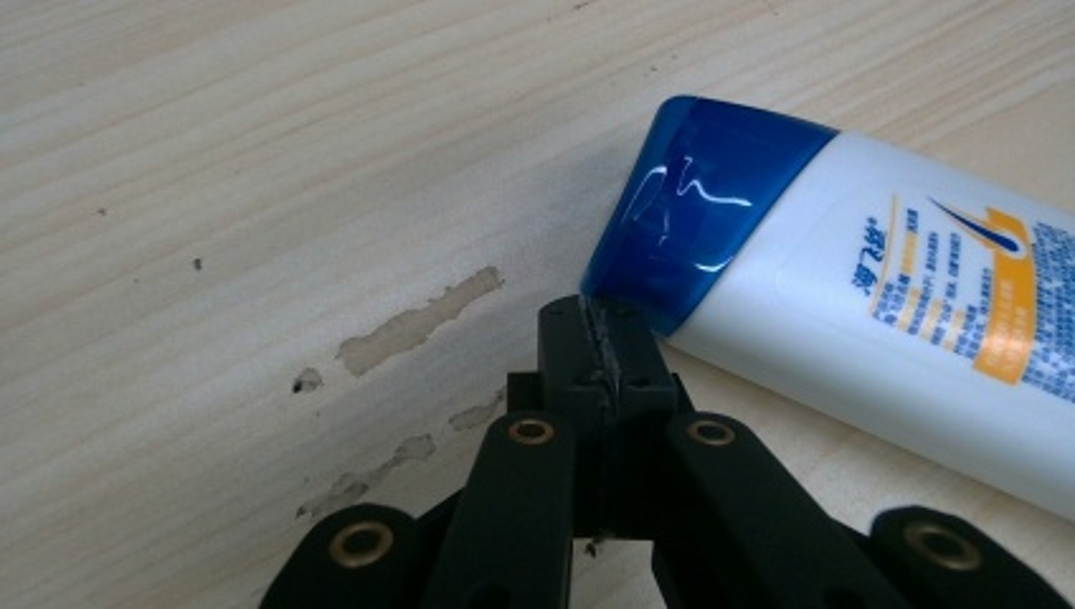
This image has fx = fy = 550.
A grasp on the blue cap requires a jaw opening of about 0.025 metres.
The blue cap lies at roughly 0.105 metres from the camera.
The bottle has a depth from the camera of 0.098 metres.
